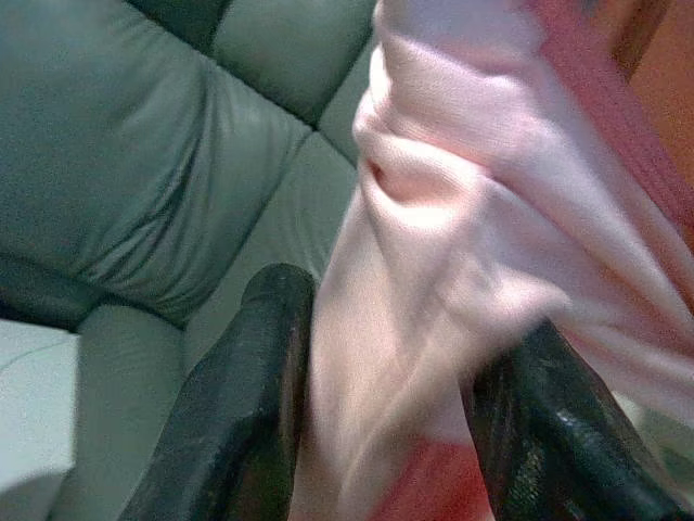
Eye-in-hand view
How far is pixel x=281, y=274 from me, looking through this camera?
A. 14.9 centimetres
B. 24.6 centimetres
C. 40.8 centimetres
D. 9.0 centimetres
D.
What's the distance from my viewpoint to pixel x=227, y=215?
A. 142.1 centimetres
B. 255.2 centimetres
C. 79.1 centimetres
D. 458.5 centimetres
C.
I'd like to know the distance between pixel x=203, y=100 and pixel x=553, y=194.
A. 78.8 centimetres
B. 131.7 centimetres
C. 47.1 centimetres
A.
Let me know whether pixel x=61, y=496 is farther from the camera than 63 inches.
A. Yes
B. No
B.
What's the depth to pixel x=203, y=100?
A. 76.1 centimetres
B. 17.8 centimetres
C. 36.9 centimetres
A.
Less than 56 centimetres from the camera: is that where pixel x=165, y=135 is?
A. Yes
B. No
B.
